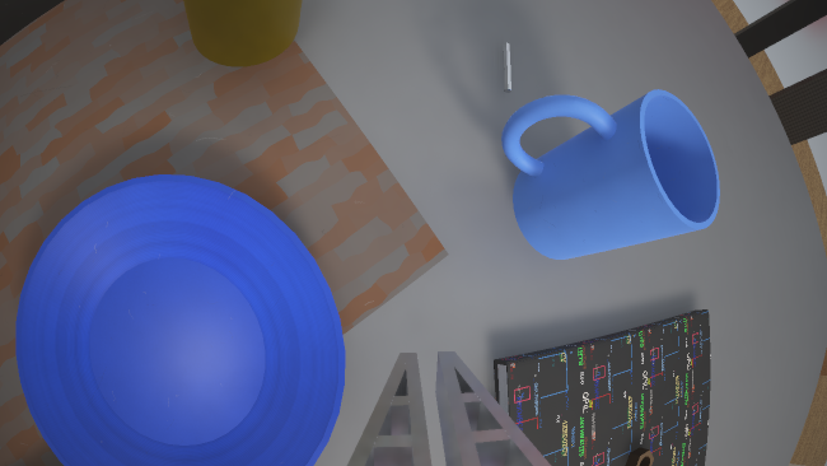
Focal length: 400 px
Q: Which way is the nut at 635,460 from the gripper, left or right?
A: That's right.
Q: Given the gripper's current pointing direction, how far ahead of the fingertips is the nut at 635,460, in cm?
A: Still 6.2 centimetres.
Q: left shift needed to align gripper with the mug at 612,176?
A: Nope.
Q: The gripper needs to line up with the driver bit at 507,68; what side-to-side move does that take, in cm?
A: Approximately 7.3 centimetres right.
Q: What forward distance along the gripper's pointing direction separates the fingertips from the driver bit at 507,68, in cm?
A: Something like 18.9 centimetres.
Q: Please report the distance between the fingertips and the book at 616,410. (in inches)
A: Something like 7.7 inches.
